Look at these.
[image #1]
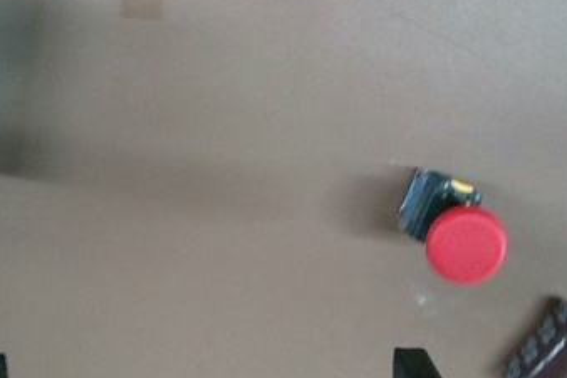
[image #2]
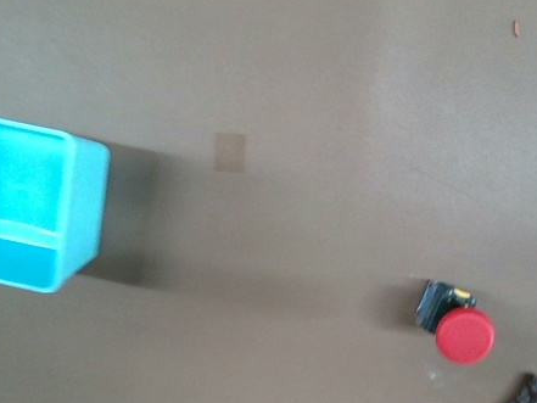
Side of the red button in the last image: right.
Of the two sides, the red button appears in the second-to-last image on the right.
